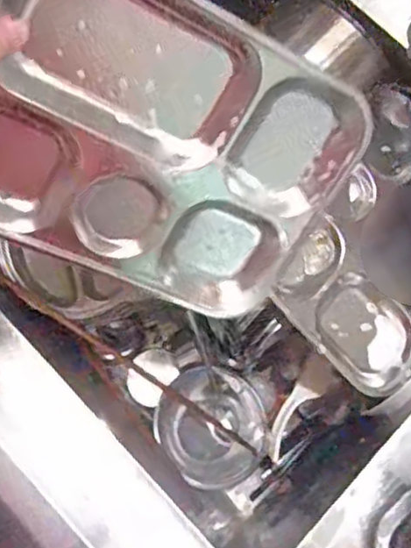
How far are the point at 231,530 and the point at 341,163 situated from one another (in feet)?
1.747

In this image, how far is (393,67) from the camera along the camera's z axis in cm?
71.1

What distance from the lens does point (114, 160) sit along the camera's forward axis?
51.0 cm

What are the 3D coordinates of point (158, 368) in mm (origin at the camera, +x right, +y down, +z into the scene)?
(-58, 117, 835)

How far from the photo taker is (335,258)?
667 mm

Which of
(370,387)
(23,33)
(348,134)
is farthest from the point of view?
(370,387)

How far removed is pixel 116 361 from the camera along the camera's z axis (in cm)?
85.5

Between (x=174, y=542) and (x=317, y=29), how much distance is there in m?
0.582

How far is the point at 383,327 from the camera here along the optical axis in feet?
2.253

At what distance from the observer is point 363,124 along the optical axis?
51.8 centimetres

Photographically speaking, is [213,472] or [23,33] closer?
[23,33]

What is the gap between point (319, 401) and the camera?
2.469 ft

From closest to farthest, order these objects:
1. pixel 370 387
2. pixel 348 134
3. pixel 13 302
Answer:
pixel 348 134
pixel 370 387
pixel 13 302

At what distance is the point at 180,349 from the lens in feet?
2.775

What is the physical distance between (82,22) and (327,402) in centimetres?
49.5

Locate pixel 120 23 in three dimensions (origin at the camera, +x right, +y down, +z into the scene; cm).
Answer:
(-6.1, -18.0, 45.6)

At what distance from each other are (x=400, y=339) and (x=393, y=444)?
0.365 feet

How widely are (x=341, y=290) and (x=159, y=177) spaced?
256mm

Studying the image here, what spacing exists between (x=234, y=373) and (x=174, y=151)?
38.0 centimetres

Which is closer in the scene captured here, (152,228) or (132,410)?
(152,228)

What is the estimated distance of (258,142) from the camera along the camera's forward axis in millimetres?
571

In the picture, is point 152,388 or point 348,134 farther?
point 152,388

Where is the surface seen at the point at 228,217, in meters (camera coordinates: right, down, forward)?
(0.020, -0.049, 0.553)
